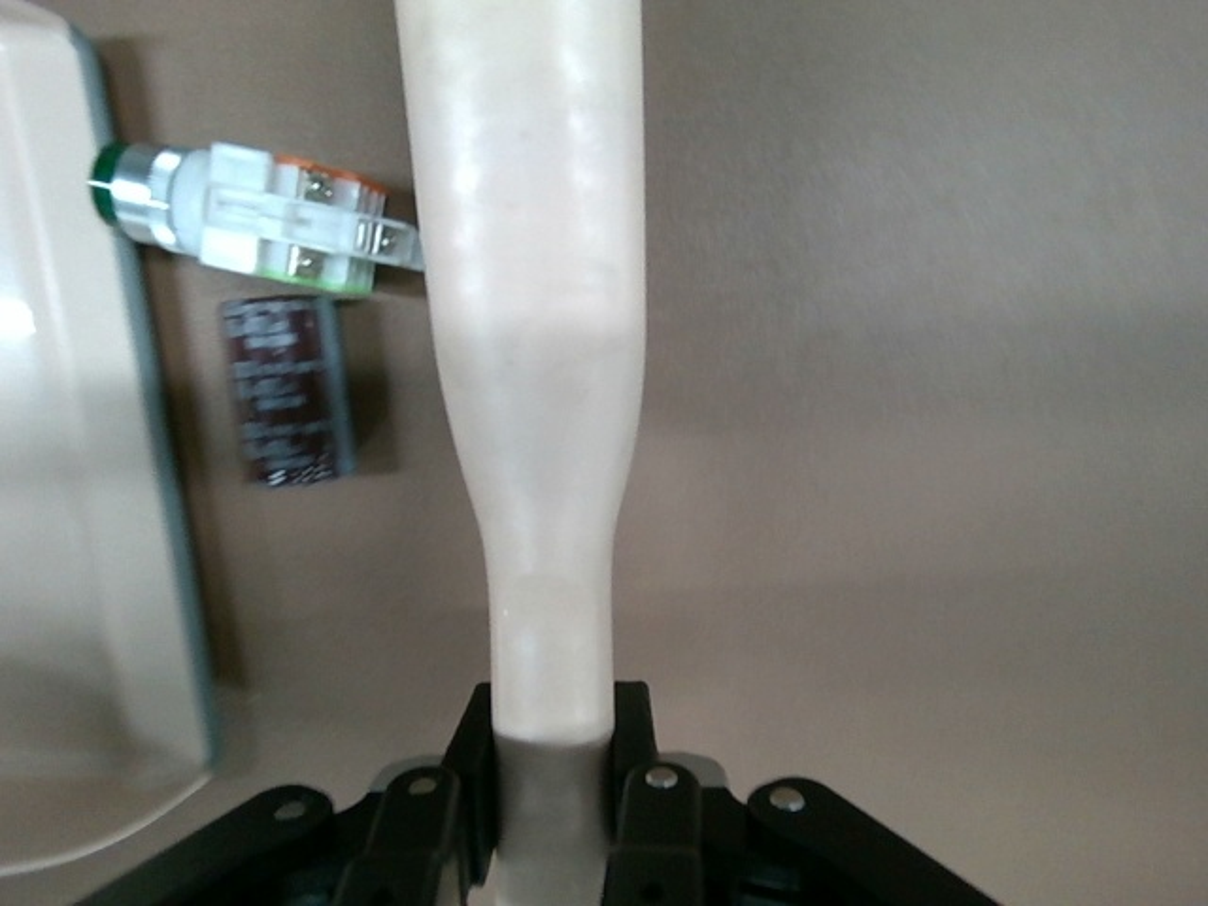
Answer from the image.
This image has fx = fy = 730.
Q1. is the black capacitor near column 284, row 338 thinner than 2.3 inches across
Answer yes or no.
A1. Yes

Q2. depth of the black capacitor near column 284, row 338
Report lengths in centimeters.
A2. About 19.8 centimeters

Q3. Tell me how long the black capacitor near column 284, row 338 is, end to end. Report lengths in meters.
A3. About 0.052 meters

